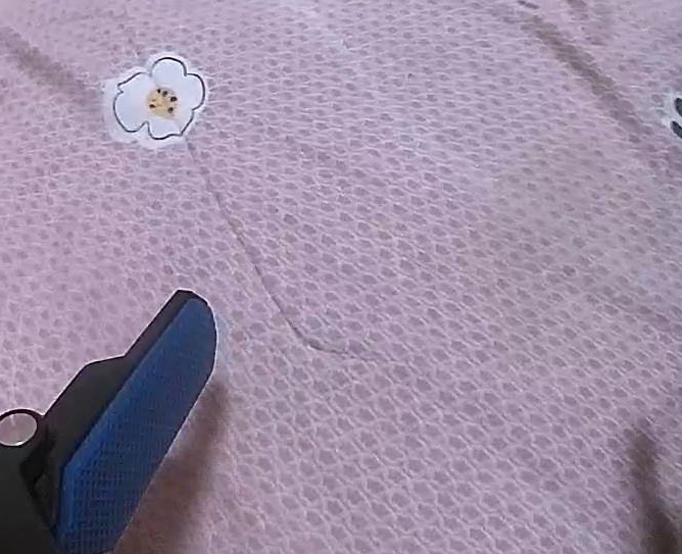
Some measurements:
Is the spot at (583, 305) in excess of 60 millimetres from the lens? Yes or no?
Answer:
Yes
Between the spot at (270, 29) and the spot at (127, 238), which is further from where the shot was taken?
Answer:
Looks like the spot at (270, 29).
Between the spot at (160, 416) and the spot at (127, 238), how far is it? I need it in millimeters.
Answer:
~73 millimetres
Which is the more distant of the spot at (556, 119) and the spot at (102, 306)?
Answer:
The spot at (556, 119) is deeper.
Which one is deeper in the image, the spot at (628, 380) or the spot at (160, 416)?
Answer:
The spot at (628, 380) lies farther out.
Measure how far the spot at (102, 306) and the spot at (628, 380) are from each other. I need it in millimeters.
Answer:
Close to 134 millimetres.
